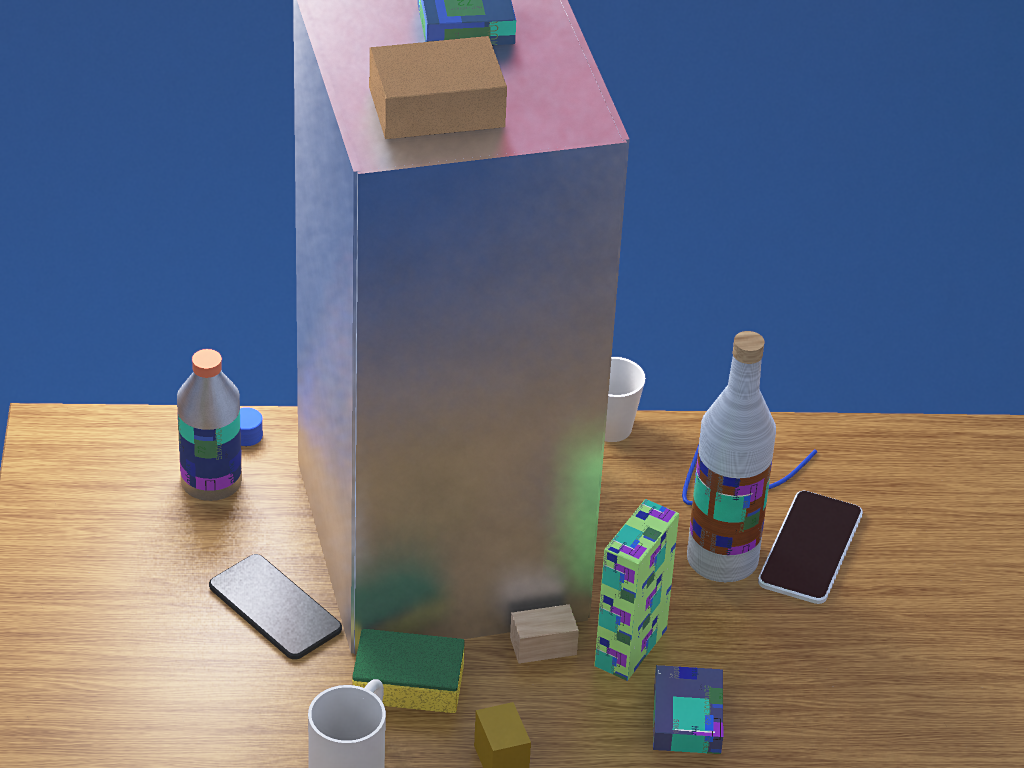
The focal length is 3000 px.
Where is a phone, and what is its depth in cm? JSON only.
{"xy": [810, 547], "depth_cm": 315.8}
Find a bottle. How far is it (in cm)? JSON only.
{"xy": [209, 430], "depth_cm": 311.8}
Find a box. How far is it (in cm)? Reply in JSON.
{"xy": [437, 87], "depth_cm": 264.0}
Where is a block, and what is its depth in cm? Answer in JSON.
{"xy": [501, 738], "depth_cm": 288.3}
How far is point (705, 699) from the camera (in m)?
2.966
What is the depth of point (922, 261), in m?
4.587
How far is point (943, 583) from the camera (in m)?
3.138
